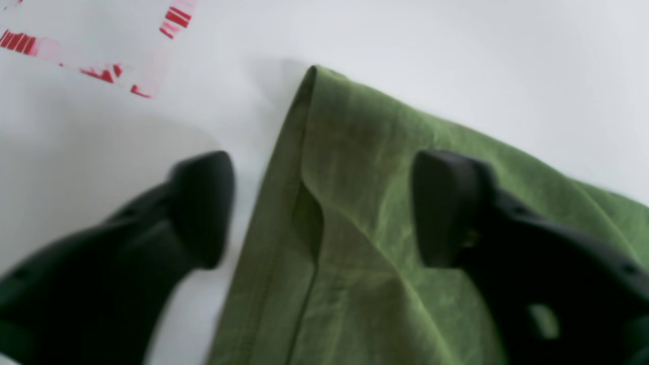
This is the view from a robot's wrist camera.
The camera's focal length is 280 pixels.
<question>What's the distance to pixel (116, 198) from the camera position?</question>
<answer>Roughly 0.114 m.</answer>
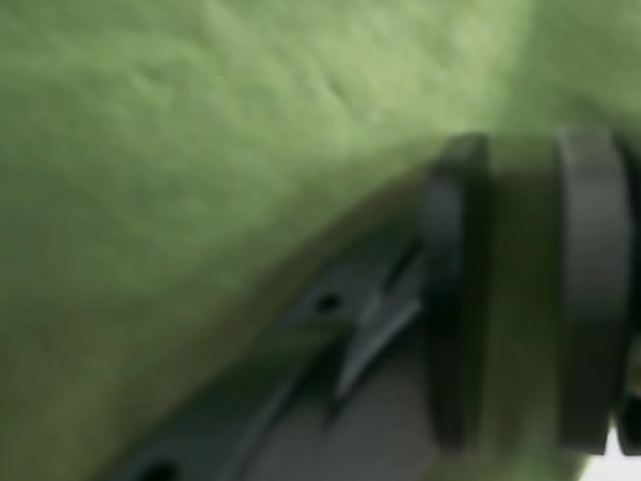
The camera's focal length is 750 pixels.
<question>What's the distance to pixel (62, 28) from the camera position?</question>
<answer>Roughly 0.117 m.</answer>
